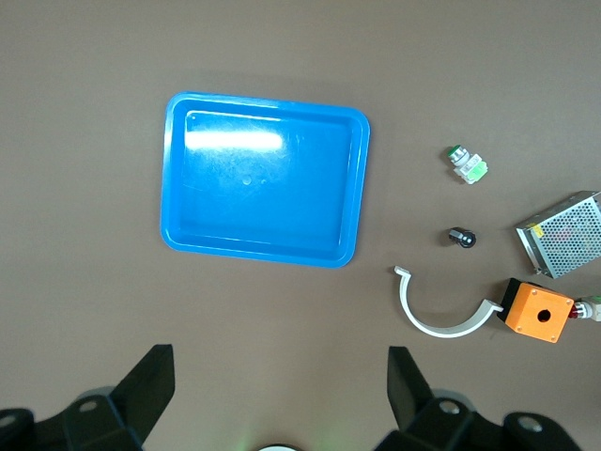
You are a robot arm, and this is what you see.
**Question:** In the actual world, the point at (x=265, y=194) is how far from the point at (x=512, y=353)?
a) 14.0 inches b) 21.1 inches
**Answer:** b)

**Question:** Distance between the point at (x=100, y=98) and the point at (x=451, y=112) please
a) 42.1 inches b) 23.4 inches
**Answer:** b)

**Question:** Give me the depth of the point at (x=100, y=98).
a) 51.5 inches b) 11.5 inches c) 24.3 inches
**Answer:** c)

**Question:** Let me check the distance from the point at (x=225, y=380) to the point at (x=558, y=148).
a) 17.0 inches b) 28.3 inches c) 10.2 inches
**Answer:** b)

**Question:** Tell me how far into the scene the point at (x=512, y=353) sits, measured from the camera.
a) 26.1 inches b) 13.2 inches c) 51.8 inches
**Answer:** a)

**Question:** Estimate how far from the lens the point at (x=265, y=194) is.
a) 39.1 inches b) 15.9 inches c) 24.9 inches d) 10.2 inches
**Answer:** c)

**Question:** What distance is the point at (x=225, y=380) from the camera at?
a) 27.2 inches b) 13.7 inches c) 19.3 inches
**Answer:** a)

